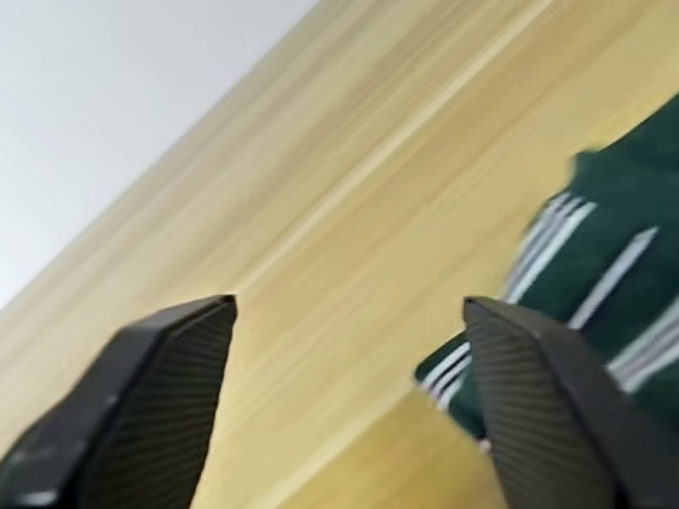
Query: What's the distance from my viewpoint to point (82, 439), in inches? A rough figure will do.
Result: 2 inches
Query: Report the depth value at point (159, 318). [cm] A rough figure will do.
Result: 8 centimetres
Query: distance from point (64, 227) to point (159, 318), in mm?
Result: 596 millimetres
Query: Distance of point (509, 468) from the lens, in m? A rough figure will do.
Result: 0.08 metres
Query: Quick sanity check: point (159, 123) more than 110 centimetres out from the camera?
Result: no
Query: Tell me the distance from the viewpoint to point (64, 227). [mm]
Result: 571 millimetres
